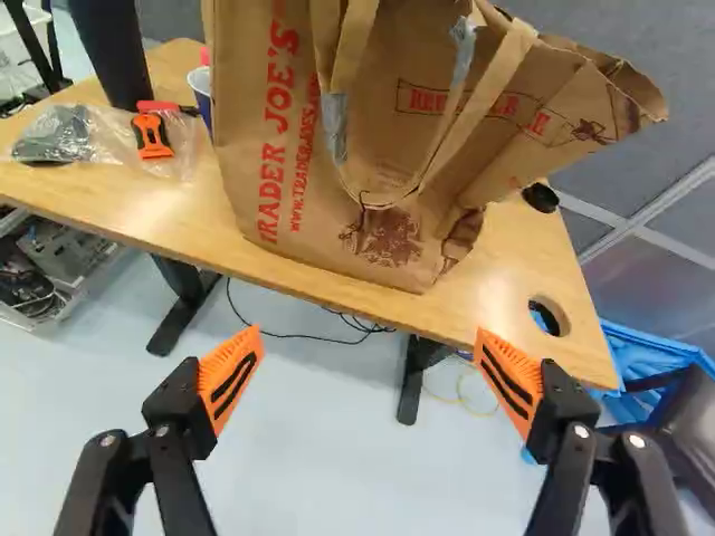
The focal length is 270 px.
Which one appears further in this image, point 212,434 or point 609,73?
point 609,73

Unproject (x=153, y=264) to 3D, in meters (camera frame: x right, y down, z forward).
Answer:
(-0.788, -0.053, 0.981)

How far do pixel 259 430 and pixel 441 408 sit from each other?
0.617 meters

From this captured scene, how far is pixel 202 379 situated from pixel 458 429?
1.048 metres

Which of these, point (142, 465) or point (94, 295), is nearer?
point (142, 465)

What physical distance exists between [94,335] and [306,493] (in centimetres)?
80.6

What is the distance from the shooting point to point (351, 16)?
18.8 cm

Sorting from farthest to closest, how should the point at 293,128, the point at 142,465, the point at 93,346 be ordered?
the point at 93,346 → the point at 293,128 → the point at 142,465

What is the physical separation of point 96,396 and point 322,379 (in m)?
0.640

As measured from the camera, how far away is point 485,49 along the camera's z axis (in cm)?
19.4

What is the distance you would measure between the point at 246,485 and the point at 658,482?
3.071 ft

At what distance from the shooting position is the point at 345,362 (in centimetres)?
97.5

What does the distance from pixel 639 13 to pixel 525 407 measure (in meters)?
0.966

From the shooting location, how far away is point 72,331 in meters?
0.804

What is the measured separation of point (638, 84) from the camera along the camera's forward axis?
0.204 m

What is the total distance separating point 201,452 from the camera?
0.094 m

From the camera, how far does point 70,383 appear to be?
0.738 meters

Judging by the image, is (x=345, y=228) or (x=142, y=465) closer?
(x=142, y=465)

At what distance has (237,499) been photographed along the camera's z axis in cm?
70.6

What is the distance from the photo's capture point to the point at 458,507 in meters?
0.817

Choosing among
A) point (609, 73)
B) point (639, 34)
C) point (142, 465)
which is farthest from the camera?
point (639, 34)

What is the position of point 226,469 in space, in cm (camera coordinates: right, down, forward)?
(-39.1, 53.2, 73.4)

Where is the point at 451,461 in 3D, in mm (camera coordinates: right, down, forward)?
(282, 609, 880)
